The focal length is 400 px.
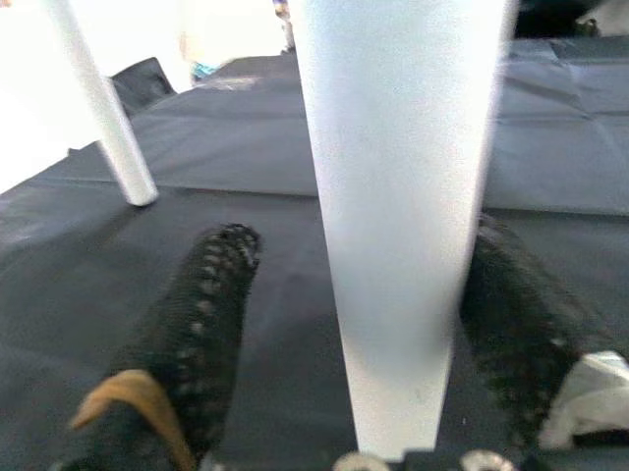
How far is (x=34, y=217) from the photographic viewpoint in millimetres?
379

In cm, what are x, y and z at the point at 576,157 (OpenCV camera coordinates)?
(22.0, -6.2, 33.6)

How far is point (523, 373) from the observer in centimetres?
6.4

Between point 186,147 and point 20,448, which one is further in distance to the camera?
point 186,147

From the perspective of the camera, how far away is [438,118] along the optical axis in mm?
62

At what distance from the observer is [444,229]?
2.74 inches

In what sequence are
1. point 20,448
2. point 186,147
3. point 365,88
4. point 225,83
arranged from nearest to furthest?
point 365,88 < point 20,448 < point 186,147 < point 225,83

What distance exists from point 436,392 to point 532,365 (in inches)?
1.71

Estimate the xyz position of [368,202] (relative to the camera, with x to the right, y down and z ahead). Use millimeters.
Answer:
(9, -5, 68)

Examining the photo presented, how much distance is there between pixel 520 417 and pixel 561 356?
0.051 feet

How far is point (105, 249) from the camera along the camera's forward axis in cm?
31.9

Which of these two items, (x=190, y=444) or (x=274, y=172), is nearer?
(x=190, y=444)

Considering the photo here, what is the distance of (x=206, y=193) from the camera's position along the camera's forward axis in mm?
367

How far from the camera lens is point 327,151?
0.070m

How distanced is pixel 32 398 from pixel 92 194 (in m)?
0.236

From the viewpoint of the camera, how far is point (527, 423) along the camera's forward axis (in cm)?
6.5

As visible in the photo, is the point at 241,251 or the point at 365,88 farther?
the point at 241,251

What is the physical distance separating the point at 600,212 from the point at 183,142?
0.416 metres

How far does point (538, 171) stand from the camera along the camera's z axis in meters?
0.328

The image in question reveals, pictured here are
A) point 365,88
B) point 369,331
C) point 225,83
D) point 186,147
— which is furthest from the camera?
point 225,83

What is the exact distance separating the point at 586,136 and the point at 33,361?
46.3cm

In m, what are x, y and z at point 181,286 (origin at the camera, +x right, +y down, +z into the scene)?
(-0.024, 0.010, 0.070)
